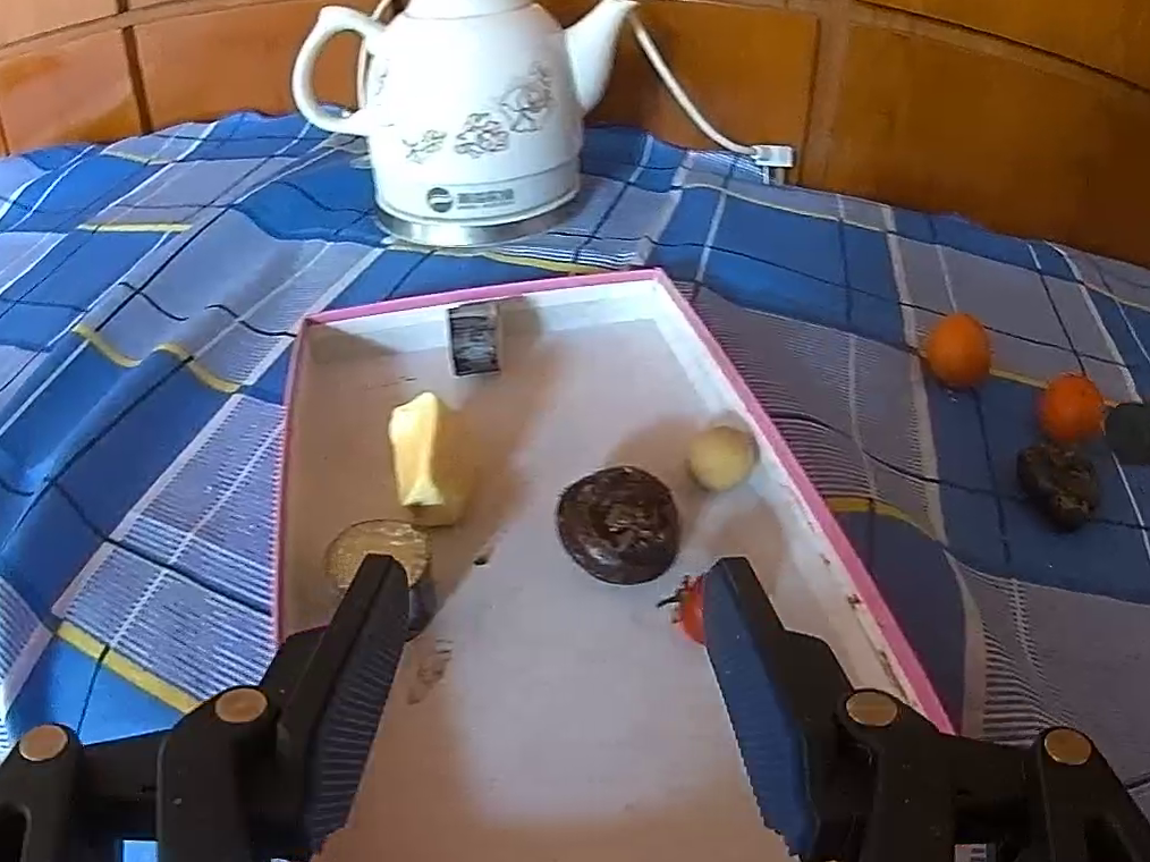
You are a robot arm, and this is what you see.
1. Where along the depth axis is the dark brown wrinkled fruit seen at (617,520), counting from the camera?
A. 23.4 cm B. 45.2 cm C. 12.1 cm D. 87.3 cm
A. 23.4 cm
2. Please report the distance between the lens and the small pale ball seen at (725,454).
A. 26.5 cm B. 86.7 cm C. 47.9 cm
A. 26.5 cm
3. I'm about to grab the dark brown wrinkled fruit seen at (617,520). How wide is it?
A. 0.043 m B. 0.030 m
A. 0.043 m
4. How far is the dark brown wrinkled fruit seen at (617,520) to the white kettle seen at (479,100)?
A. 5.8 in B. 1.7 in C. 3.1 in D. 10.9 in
D. 10.9 in
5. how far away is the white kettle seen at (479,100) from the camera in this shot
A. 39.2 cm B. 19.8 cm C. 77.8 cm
A. 39.2 cm
